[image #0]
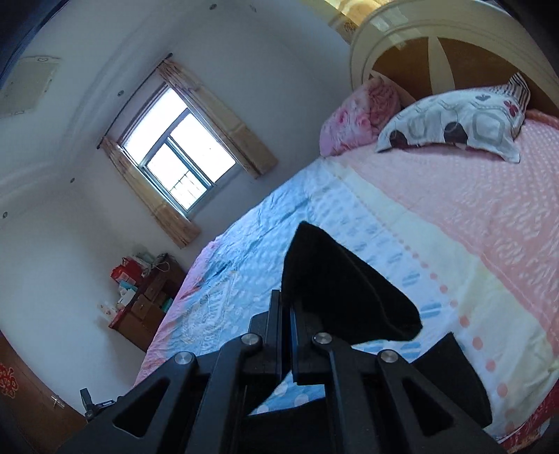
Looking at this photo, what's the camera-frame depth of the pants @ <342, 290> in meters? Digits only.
0.116
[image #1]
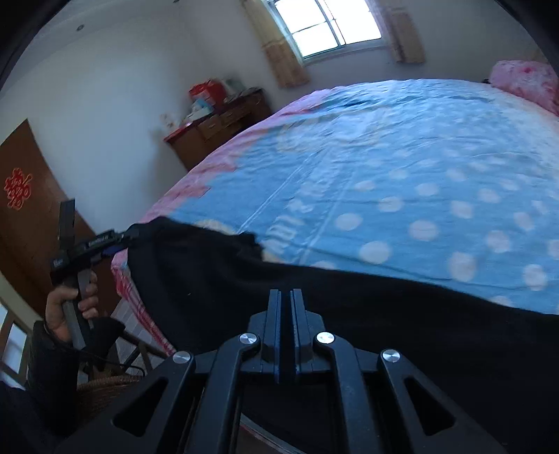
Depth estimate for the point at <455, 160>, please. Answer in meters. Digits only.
0.253
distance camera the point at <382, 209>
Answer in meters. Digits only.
0.253
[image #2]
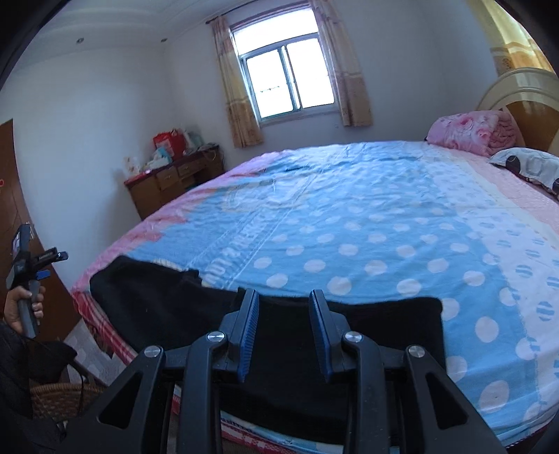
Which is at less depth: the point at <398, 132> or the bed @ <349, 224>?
bed @ <349, 224>
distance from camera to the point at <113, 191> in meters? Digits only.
1.715
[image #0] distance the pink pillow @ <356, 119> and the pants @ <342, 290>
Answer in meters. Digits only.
1.056
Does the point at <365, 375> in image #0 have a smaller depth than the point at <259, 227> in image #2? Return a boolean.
true
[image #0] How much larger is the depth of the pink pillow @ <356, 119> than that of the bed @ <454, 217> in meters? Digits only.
0.605
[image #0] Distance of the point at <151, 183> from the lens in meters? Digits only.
2.234
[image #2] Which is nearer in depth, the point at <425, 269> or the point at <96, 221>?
point at <425, 269>
